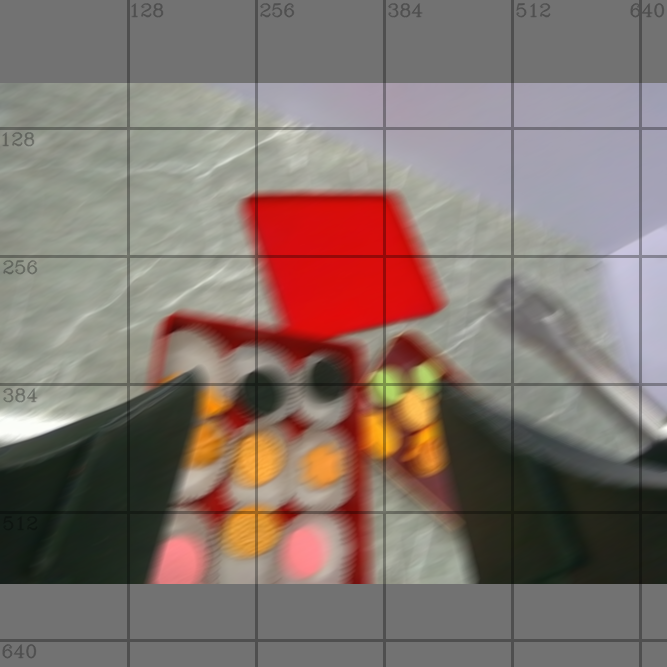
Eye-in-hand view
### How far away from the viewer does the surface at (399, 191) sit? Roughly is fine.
The camera is 65 cm from the surface at (399, 191).

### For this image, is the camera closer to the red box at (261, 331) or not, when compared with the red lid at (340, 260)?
yes

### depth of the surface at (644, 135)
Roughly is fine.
Looks like 62 cm.

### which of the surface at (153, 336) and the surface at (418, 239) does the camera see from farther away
It would be the surface at (418, 239).

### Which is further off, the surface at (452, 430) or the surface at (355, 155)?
The surface at (355, 155) is farther.

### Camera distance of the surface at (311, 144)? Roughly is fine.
I'd say 60 cm.

